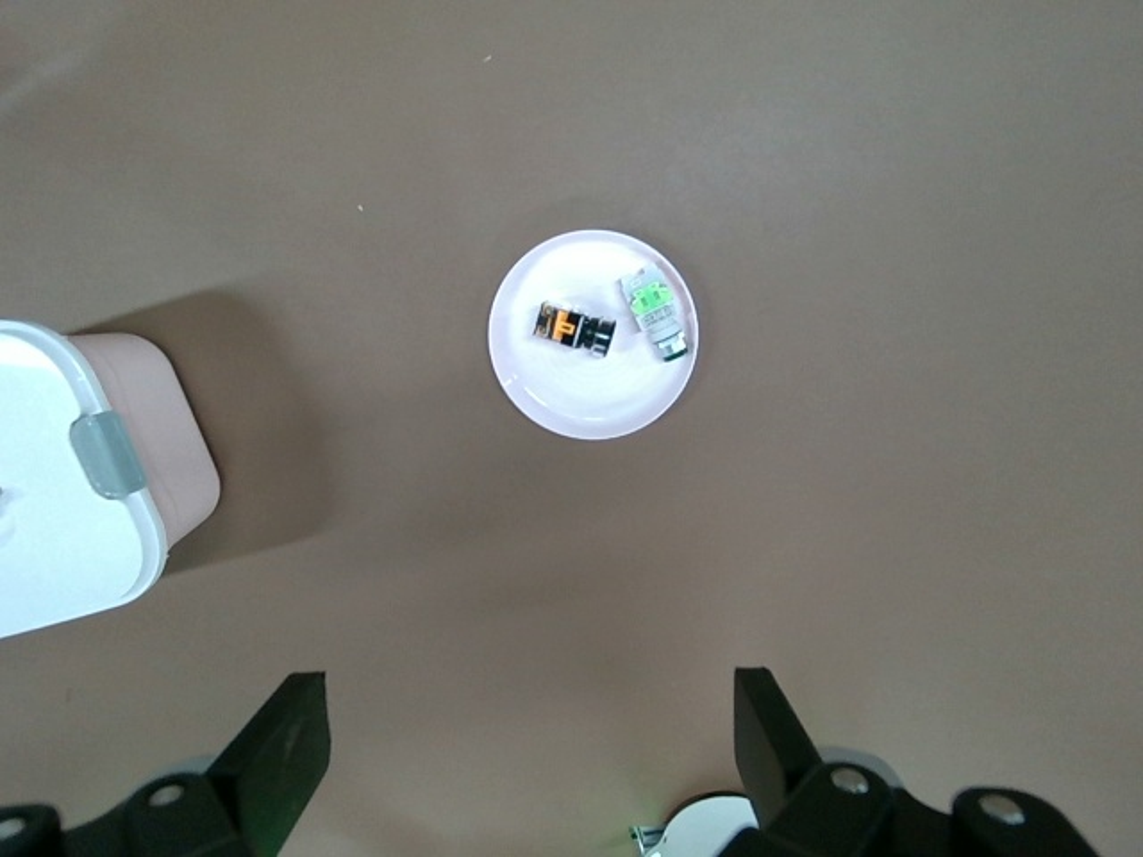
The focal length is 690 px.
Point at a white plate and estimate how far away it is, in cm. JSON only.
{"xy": [584, 397], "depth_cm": 63.4}
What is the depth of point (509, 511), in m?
0.67
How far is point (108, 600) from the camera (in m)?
0.56
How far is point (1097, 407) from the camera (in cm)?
60.6
